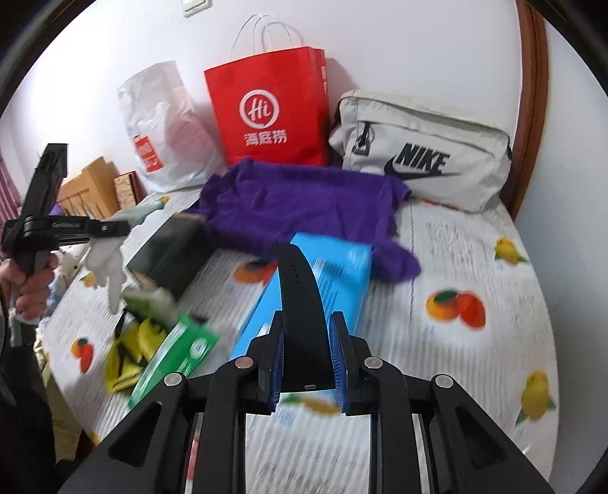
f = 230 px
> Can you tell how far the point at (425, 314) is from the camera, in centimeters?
23.5
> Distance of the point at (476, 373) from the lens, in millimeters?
176
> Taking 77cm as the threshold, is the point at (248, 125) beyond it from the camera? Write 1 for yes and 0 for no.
0
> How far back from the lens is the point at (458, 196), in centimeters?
34.6
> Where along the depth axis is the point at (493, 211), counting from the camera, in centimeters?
35.7
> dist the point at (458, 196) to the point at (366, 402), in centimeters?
40.7
